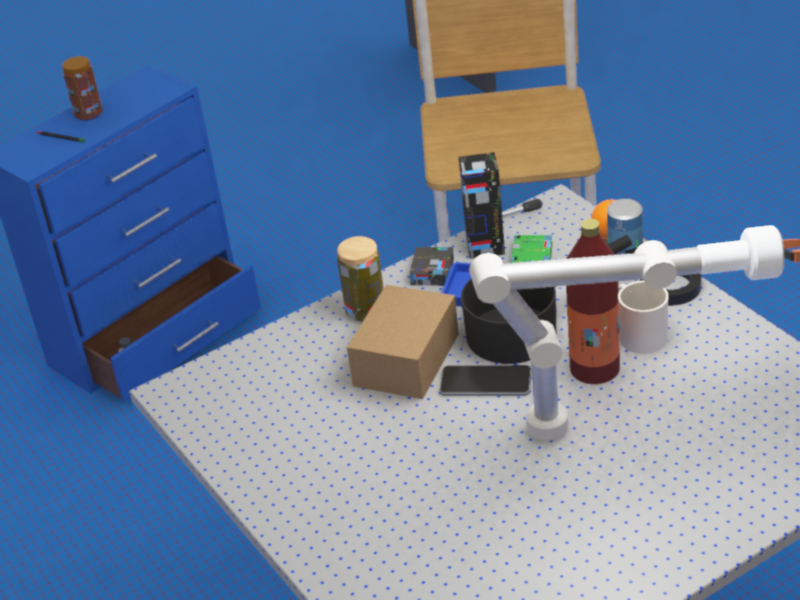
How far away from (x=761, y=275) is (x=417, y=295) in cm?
64.5

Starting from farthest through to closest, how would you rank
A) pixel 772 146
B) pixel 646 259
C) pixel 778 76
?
pixel 778 76 > pixel 772 146 > pixel 646 259

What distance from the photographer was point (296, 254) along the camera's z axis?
14.748 feet

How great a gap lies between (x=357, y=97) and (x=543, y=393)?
276.2 cm

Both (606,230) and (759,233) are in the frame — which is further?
(606,230)

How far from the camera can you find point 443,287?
2937 mm

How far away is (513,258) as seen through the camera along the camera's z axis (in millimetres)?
2978

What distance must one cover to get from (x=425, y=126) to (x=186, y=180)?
25.24 inches

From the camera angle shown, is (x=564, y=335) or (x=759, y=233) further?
(x=564, y=335)

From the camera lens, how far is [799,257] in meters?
2.413

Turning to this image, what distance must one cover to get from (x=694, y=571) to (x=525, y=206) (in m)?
0.998

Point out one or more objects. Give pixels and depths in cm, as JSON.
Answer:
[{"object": "box", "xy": [403, 341], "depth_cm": 271.1}, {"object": "mug", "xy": [642, 318], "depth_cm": 271.1}]

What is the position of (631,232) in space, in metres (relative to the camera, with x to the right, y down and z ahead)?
(0.432, -0.126, 2.904)

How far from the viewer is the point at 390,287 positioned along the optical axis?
2.838 m

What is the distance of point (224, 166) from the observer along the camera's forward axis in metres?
4.913

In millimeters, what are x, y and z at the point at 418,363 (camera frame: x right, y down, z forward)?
(32, 109, 2673)

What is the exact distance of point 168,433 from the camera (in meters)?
2.722

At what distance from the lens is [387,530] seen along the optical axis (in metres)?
2.484
